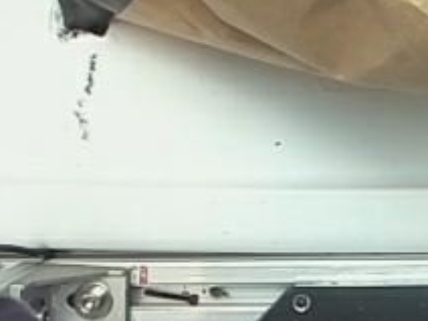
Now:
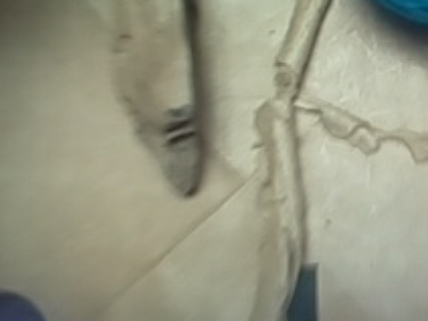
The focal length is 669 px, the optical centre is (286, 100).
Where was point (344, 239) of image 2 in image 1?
out of view
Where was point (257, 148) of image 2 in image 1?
out of view
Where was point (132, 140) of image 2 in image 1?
out of view
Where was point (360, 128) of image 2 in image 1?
out of view
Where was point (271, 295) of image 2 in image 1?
out of view
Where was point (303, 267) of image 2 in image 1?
out of view
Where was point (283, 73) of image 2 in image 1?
out of view
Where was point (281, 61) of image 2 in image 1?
out of view
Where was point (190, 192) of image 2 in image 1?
out of view
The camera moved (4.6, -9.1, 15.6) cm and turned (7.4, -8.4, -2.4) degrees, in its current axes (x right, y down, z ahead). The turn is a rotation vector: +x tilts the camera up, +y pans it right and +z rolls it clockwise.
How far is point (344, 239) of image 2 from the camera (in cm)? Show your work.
Same point in image 1: out of view, so can't triangulate
Estimated depth ≈ 12.4 cm
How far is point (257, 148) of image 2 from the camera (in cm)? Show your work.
Same point in image 1: out of view, so can't triangulate
Estimated depth ≈ 12.9 cm
